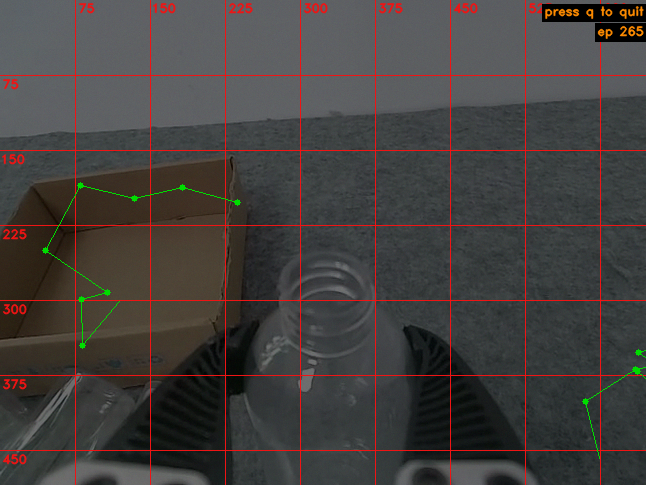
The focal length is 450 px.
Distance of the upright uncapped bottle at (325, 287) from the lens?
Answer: ~11.0 cm
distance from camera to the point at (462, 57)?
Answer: ~43.6 cm
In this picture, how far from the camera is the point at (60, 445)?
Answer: ~23.0 cm
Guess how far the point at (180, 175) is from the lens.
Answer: ~35.2 cm
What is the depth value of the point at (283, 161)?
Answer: ~43.3 cm
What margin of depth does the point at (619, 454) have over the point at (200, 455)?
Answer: ~14.3 cm
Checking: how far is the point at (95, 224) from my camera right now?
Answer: ~37.8 cm
